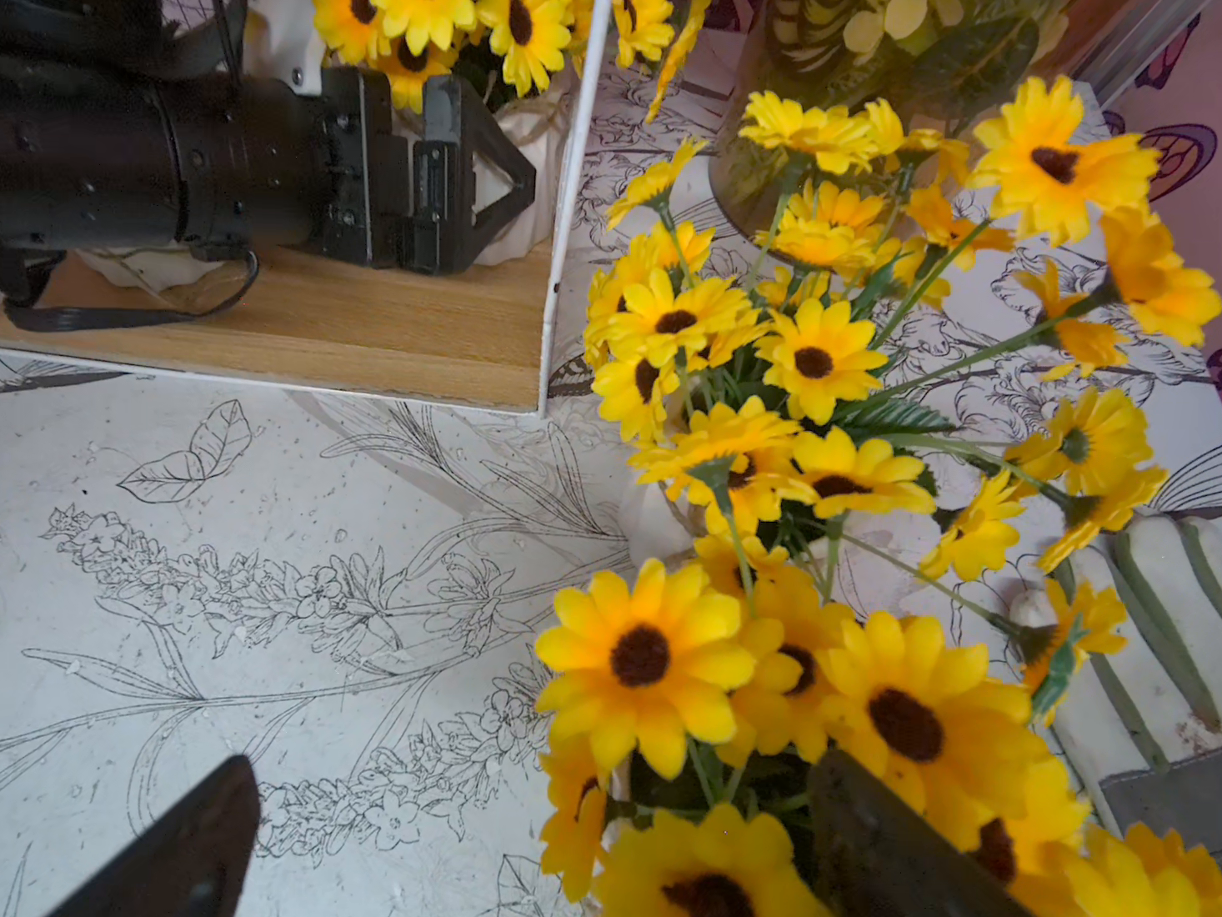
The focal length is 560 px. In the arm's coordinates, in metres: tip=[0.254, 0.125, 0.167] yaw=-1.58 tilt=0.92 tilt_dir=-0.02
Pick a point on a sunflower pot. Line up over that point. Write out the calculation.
Sunflower pot: pixel (529, 136)
Going straight down, the gripper lands at: (531, 774)
Error right in the image ≈ -0.005 m
Error up in the image ≈ 0.258 m
Image right, in the arm's axes = (cos(yaw), sin(yaw)) = (cos(-1.58), sin(-1.58)) = (-0.009, -1.000)
Image up, in the arm's axes = (-sin(yaw), cos(yaw)) = (1.000, -0.009)
Move = error right × image right + error up × image up = -0.005 × (-0.009, -1.000) + 0.258 × (1.000, -0.009) = (0.258, 0.003) m
New position = tip + move = (0.254, 0.125) + (0.258, 0.003) = (0.512, 0.128) m
Length of the move = √(0.258² + 0.003²) = 0.258 m
Lined up to begin with (within 0.02 m)? 0.258 ≥ 0.02, so no
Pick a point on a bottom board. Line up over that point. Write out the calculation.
Bottom board: pixel (355, 323)
Going straight down, the gripper lands at: (531, 774)
Error right in the image ≈ -0.099 m
Error up in the image ≈ 0.204 m
Image right, in the arm's axes = (cos(yaw), sin(yaw)) = (cos(-1.58), sin(-1.58)) = (-0.009, -1.000)
Image up, in the arm's axes = (-sin(yaw), cos(yaw)) = (1.000, -0.009)
Move = error right × image right + error up × image up = -0.099 × (-0.009, -1.000) + 0.204 × (1.000, -0.009) = (0.205, 0.097) m
New position = tip + move = (0.254, 0.125) + (0.205, 0.097) = (0.459, 0.222) m
Length of the move = √(0.205² + 0.097²) = 0.227 m
Lined up to begin with (within 0.02 m)? 0.227 ≥ 0.02, so no
